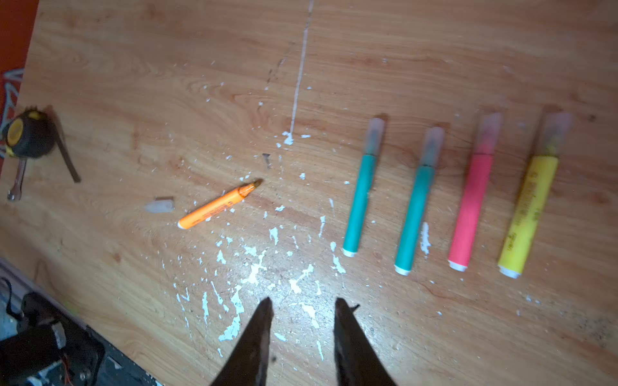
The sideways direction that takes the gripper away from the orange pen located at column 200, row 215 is right.
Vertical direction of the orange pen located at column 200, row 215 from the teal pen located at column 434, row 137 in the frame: down
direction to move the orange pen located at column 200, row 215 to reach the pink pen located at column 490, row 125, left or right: right
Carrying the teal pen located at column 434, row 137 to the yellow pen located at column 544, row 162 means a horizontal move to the right in the frame.
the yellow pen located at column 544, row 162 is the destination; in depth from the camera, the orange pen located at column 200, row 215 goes closer
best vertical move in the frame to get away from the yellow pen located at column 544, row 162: down
